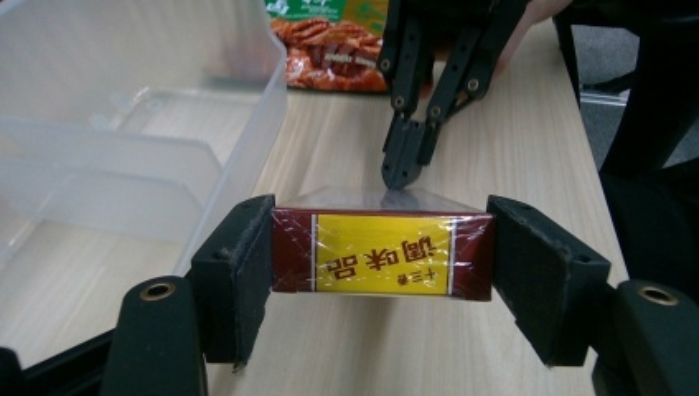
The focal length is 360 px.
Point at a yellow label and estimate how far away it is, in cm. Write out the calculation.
Position in the image: (381, 254)
Opposite edges: (316, 252), (451, 256)
Size in pixels = √((451 − 316)² + (256 − 252)²) = 135 px
Real size ≈ 3.3 cm
Distance = focal length × real size / size in pixels = 360 × 3.3 / 135 = 8.8 cm
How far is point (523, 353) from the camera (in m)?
0.171
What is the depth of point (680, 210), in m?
0.287
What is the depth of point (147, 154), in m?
0.180
